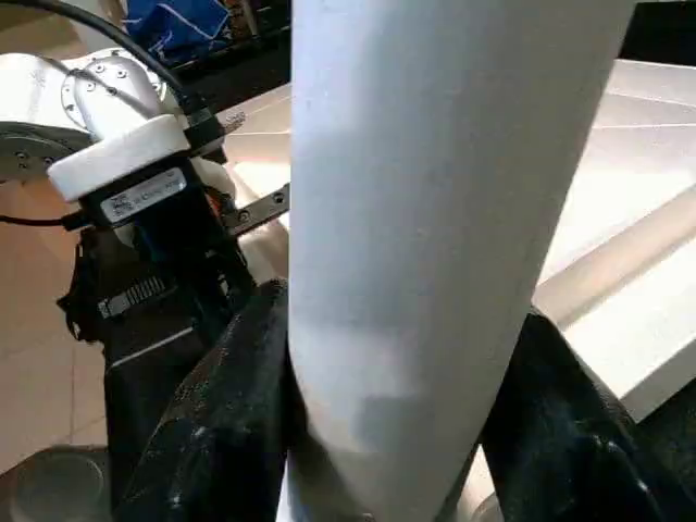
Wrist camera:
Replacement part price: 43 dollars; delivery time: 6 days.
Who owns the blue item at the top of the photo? Can't tell from the photo.
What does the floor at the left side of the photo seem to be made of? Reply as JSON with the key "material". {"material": "tile"}
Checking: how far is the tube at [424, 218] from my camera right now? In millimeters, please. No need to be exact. 49
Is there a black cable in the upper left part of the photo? Yes, there is.
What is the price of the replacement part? 43 dollars
